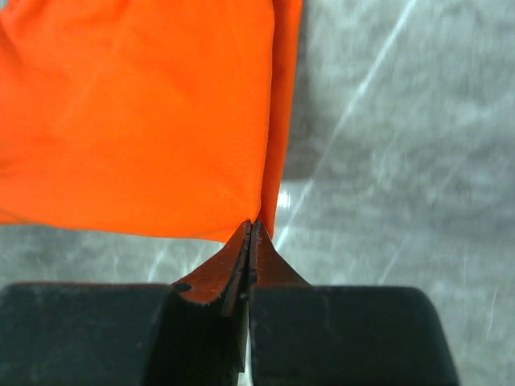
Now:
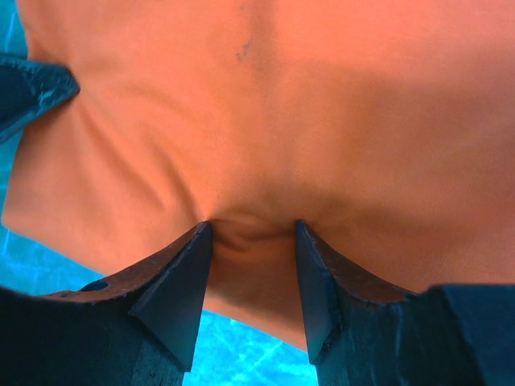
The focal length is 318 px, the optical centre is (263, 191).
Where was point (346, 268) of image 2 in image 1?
on the gripper
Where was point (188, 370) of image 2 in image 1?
on the gripper
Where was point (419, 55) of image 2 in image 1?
out of view
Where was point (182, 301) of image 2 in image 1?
on the gripper
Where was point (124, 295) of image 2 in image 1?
on the gripper
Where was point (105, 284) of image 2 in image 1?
on the gripper
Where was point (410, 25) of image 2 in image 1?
out of view
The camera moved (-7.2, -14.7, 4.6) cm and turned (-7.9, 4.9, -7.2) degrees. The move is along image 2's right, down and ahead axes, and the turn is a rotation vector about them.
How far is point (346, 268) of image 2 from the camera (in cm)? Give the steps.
Match in image 1: it moves with the camera, so can't triangulate
Depth by eye ≈ 9.1 cm
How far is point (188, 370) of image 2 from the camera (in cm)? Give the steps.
Match in image 1: it moves with the camera, so can't triangulate
Depth by eye ≈ 10.9 cm
